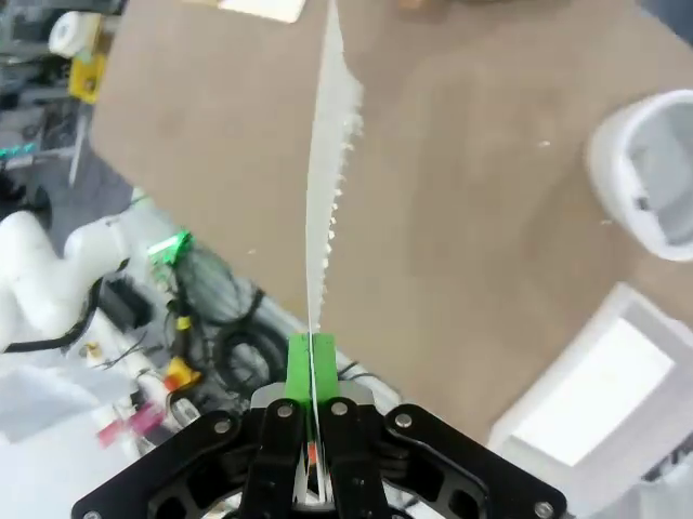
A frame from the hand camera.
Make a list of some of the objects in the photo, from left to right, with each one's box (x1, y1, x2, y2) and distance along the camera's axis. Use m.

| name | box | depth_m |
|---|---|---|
| white tape roll | [49, 12, 92, 58] | 1.244 |
| yellow plastic part | [68, 54, 107, 104] | 1.578 |
| yellow plastic part | [166, 357, 201, 388] | 0.908 |
| yellow plastic part | [176, 316, 192, 331] | 0.821 |
| white plastic bin | [488, 284, 693, 518] | 0.418 |

